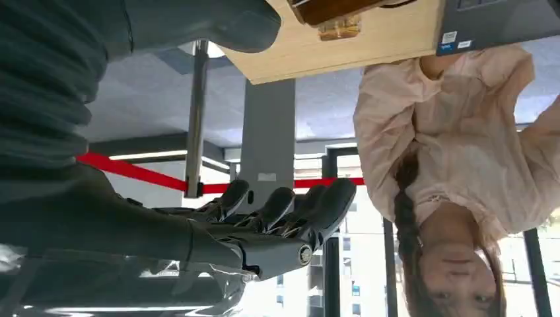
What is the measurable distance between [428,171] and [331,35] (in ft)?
1.44

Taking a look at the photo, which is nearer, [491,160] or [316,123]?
[491,160]

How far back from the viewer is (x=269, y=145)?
3.433ft

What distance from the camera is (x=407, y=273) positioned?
647 mm

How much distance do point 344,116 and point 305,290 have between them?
180.0cm

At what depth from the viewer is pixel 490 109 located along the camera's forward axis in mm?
663

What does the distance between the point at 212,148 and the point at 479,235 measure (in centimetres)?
291.6

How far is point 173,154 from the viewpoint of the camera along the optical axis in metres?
2.85

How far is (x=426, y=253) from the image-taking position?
2.063ft

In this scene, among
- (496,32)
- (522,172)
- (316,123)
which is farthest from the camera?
(316,123)

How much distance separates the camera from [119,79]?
76.36 inches

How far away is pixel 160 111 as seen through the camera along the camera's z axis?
7.962 ft

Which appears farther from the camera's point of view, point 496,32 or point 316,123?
point 316,123

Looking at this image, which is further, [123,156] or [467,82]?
[123,156]

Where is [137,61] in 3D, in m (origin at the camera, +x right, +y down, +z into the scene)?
(-0.883, -0.609, 1.749)

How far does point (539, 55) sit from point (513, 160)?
5.034ft

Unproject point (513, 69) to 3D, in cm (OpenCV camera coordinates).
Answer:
(53.6, -20.9, 65.0)

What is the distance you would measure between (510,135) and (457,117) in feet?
0.40

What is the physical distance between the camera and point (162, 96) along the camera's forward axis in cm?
216.7

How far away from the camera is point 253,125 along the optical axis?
42.55 inches

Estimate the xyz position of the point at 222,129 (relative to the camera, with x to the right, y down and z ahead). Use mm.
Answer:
(-574, -307, 2859)

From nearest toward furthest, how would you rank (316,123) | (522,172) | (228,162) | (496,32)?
1. (496,32)
2. (522,172)
3. (316,123)
4. (228,162)

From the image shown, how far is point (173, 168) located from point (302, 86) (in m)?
1.54
